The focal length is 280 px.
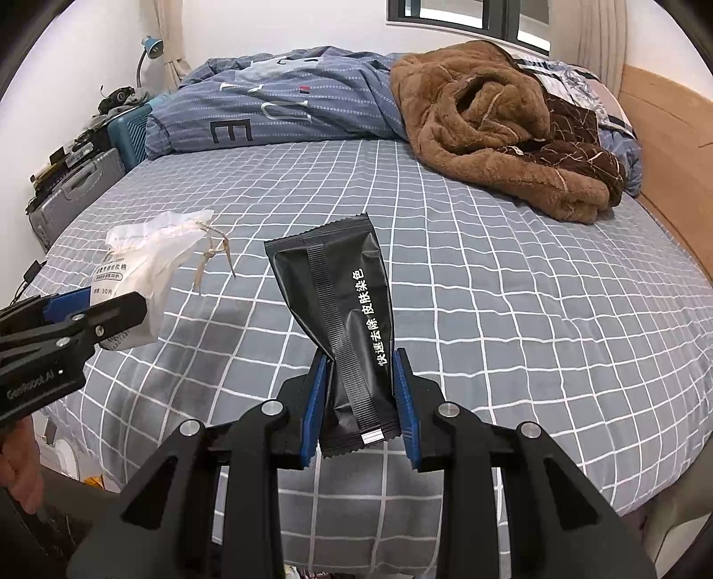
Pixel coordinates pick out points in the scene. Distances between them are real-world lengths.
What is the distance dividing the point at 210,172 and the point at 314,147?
0.966 ft

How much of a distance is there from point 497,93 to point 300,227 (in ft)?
1.856

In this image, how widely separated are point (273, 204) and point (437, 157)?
370mm

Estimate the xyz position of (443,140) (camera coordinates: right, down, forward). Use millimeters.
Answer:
(186, -348, 550)

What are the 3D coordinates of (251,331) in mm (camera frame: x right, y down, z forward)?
(-115, 42, 262)

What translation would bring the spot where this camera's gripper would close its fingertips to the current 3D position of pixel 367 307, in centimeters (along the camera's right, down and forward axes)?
(0.1, -2.8, 0.1)

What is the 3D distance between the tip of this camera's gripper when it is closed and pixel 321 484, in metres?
0.115

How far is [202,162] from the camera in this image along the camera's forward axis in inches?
26.03

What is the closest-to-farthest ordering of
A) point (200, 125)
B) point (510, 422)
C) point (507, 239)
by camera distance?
point (510, 422)
point (507, 239)
point (200, 125)

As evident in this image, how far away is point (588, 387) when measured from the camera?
21.0 centimetres

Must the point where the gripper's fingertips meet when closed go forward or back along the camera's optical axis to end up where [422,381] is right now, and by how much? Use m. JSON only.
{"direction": "back", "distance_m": 0.033}

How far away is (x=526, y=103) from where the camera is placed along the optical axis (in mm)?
460

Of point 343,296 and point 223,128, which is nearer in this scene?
point 343,296

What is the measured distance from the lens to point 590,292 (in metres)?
0.298

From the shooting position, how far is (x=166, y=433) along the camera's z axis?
6.71 inches

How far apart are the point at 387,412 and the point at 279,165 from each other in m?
0.641

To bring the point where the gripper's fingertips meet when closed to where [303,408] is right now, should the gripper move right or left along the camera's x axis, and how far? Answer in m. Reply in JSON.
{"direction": "left", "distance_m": 0.020}

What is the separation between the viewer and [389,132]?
70.6 cm

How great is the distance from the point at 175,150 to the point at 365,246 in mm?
1053

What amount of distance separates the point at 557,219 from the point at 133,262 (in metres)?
0.628

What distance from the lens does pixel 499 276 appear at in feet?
1.058

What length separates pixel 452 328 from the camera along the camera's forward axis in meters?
0.268

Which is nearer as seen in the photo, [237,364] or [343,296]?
[343,296]

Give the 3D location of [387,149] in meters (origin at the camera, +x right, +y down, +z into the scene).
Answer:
(0.066, -0.379, 0.671)

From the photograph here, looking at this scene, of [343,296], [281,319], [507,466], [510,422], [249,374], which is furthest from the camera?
[281,319]

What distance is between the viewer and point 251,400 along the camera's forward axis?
0.675 ft

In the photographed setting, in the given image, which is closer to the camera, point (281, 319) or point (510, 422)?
point (510, 422)
